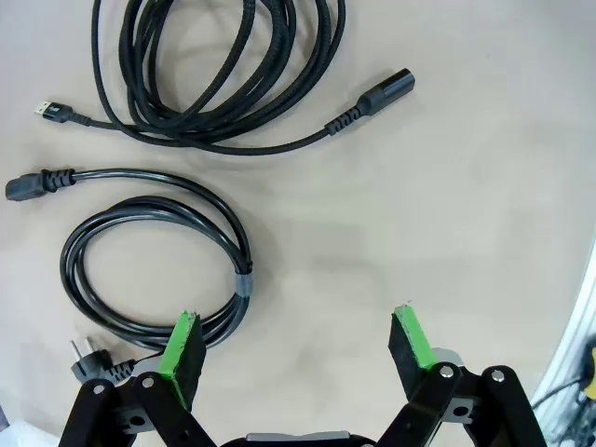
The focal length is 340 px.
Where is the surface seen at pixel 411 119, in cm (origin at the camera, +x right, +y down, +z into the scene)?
(6.6, -6.3, 18.1)

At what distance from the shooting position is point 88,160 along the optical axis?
0.20 meters

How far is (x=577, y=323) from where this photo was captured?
35.2 centimetres

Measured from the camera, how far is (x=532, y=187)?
18.4 centimetres

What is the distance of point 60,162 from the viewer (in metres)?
0.20

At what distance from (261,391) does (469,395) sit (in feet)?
0.58

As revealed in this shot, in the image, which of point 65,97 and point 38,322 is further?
point 38,322

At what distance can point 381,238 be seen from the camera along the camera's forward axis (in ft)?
0.65

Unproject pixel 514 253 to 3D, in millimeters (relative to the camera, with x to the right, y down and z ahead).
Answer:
(146, 17, 194)

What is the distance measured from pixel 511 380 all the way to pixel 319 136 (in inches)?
5.64

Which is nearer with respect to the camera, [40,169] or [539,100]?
[539,100]

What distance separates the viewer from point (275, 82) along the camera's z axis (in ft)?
0.56

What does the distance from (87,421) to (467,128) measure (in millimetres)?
225

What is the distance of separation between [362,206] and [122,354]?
21.2 centimetres

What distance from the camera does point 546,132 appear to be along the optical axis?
0.17 m

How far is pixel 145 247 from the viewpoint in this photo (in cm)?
20.8

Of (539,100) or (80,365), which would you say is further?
(80,365)

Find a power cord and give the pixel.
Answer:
(240,256)
